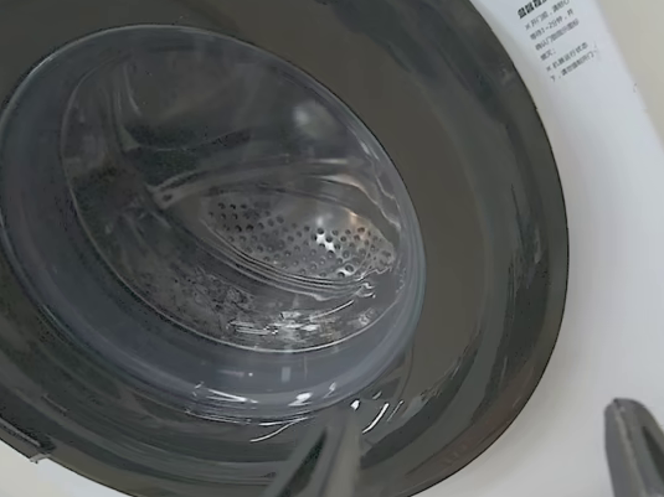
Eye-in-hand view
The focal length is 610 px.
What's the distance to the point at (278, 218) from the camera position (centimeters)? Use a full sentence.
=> The depth of the point at (278, 218) is 46.8 centimeters.
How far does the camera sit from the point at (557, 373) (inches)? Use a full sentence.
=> In camera coordinates, the point at (557, 373) has a depth of 17.8 inches.
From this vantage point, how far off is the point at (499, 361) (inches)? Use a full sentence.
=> From the lens, the point at (499, 361) is about 16.2 inches away.
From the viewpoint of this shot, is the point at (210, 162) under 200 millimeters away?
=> No.
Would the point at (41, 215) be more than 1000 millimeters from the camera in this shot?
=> No.
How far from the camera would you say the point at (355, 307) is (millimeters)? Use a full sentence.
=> The point at (355, 307) sits 476 millimeters from the camera.
